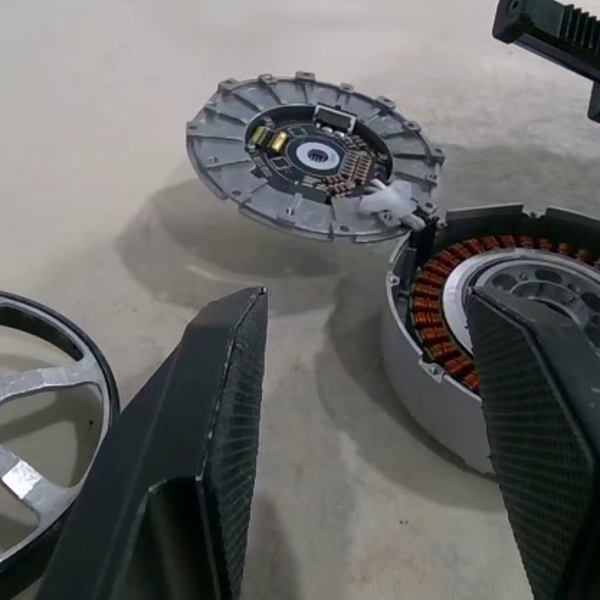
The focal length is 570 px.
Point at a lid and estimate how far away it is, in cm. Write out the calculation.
Position in the image: (311, 157)
Edges: (191, 121), (434, 192)
Span in the image = sqrt((434 - 191)^2 + (192 - 121)^2) = 253 px
Real span: about 8.3 cm
Depth = focal length * real span / span in the image = 570 * 8.3 / 253 = 18.7 cm
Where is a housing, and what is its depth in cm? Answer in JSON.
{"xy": [430, 396], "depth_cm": 13.8}
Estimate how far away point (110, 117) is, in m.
0.288
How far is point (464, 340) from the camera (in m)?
0.148
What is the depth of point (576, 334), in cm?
7.6
